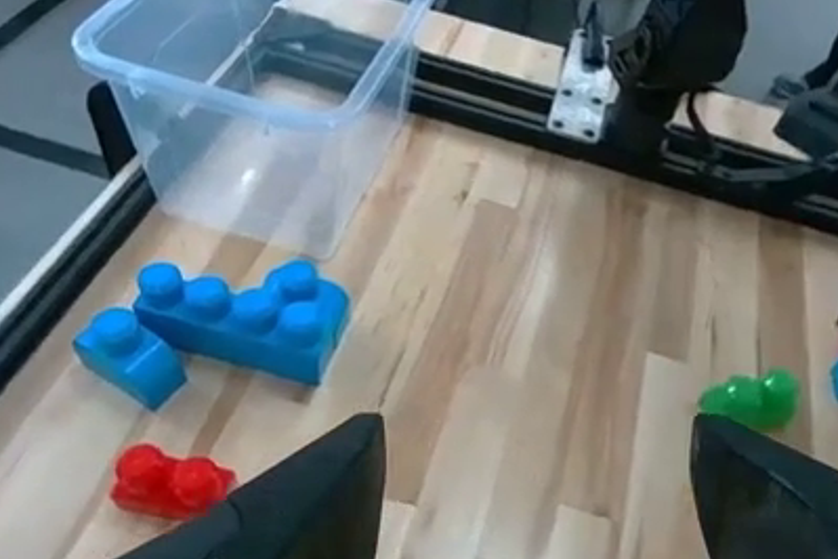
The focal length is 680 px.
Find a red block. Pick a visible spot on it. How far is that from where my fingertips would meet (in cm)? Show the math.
Where the fingertips would meet: at (546, 448), depth ≈ 11.0 cm
Red block: at (169, 488), depth ≈ 38.6 cm
Forward = object depth - fingertip depth = 38.6 - 11.0 = 27.6 cm
Right of the fingertips ≈ -18.9 cm
Down from the fingertips ≈ 7.2 cm
Distance = √(forward² + right² + down²) = √(27.6² + (-18.9)² + 7.2²) = 34.2 cm
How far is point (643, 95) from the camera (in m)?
0.606
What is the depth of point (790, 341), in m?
0.560
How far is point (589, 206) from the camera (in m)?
0.620
